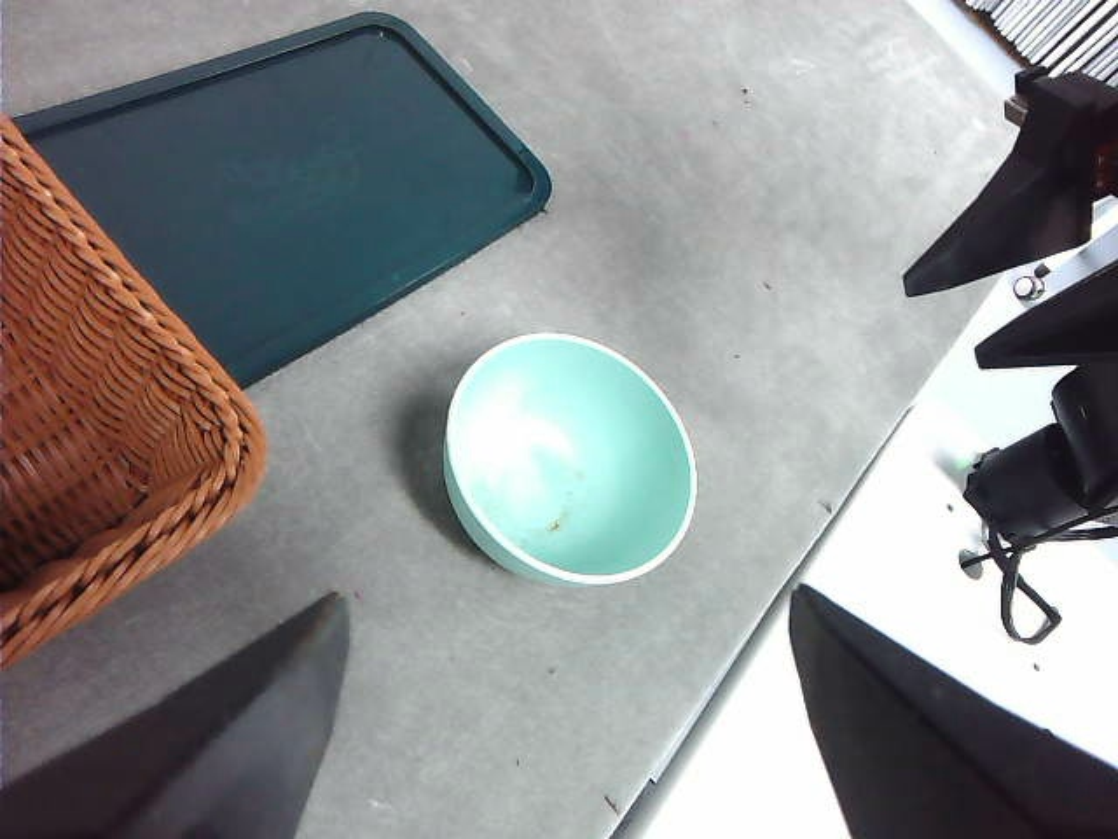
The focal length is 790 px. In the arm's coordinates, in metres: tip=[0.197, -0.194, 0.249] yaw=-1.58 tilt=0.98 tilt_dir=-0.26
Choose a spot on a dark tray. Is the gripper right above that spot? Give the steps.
Dark tray: at (282, 194)
Spot straight below the gripper: (362, 809)
Error right in the picture ≈ -0.084 m
Error up in the picture ≈ 0.278 m
Picture right, in the arm's axes = (cos(yaw), sin(yaw)) = (cos(-1.58), sin(-1.58)) = (-0.009, -1.000)
Picture up, in the arm's axes = (-sin(yaw), cos(yaw)) = (1.000, -0.009)
Move = error right * picture right + error up * picture up = -0.084 * (-0.009, -1.000) + 0.278 * (1.000, -0.009) = (0.279, 0.081) m
Target = tip + move = (0.197, -0.194) + (0.279, 0.081) = (0.476, -0.113) m
Distance to move = sqrt(0.279^2 + 0.081^2) = 0.291 m
Lined up (within 0.02 m)? 0.291 >= 0.02, so no
